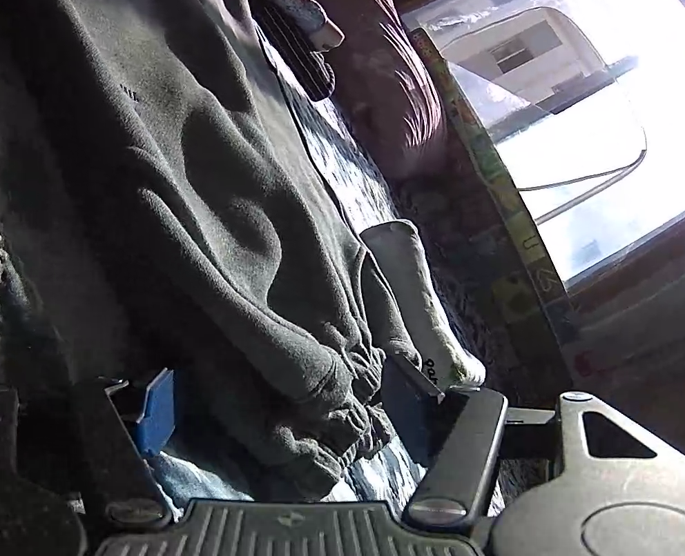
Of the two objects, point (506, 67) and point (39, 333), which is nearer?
point (39, 333)

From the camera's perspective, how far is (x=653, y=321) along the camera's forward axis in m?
1.738

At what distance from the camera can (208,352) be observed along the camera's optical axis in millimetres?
142

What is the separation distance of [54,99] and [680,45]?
7.838 ft

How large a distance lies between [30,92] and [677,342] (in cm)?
218.0

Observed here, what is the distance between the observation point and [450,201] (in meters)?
1.914

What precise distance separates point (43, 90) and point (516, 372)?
78.67 inches

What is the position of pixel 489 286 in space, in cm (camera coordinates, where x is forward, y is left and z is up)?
(191.6, -56.2, -3.8)

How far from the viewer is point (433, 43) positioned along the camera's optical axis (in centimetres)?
187.3

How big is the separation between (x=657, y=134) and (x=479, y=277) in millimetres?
985

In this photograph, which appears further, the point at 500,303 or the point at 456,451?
the point at 500,303

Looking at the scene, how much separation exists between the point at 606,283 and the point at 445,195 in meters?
0.714

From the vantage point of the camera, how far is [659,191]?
1750mm

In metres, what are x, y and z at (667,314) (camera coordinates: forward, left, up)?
(1.717, -1.275, -0.163)

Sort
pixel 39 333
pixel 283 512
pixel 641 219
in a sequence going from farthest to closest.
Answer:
1. pixel 641 219
2. pixel 39 333
3. pixel 283 512

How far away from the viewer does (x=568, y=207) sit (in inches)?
73.81

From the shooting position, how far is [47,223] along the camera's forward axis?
13.3 centimetres

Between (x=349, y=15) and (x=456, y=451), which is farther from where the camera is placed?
(x=349, y=15)

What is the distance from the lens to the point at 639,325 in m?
1.755

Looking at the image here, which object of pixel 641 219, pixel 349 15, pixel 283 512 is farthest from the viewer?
pixel 641 219

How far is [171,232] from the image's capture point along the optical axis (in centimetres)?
13.4

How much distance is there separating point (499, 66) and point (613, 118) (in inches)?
20.03

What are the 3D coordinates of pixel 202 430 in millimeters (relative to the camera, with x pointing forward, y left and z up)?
(144, 40, -46)
